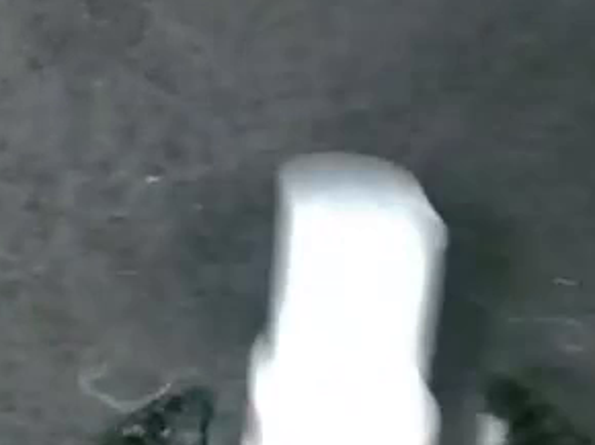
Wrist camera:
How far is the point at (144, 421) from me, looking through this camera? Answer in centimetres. 11.7 cm.
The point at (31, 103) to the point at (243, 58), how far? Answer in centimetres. 2.7 cm.
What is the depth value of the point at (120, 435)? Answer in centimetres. 11.3 cm.
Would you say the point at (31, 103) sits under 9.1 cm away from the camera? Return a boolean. False
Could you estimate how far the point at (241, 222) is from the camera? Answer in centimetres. 12.2 cm.
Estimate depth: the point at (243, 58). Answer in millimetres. 113 mm.
